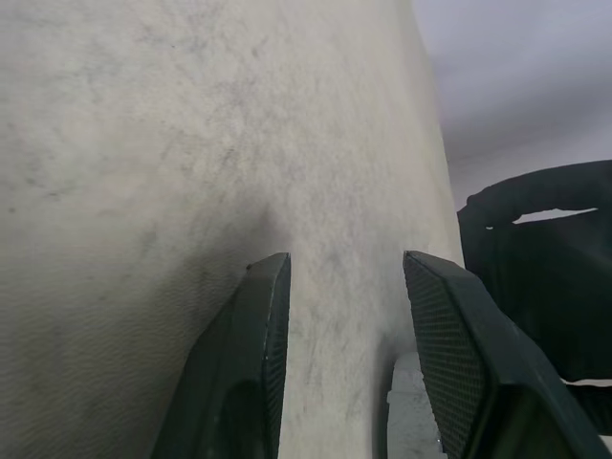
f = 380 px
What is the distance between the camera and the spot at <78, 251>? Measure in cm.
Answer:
6.2 cm
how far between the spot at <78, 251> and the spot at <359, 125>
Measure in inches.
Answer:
7.3 in
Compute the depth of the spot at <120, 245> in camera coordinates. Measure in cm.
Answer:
6.8 cm
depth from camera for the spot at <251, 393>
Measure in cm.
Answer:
6.4 cm
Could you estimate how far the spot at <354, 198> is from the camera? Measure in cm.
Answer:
18.9 cm
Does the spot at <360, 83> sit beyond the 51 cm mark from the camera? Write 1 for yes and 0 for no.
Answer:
0
